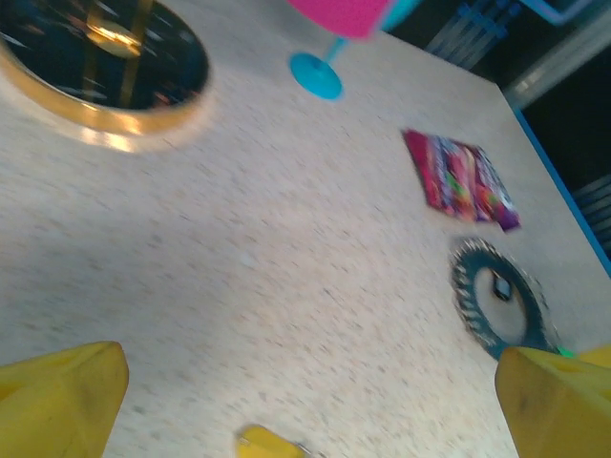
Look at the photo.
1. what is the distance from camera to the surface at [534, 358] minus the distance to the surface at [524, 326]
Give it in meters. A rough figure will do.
That's about -0.34m.
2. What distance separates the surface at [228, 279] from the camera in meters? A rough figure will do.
I'd say 0.26m.
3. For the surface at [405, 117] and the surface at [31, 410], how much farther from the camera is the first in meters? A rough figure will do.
About 0.45m.
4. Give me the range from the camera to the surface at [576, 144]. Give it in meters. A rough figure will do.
0.72m.
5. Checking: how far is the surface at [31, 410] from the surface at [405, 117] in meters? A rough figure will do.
approx 0.52m
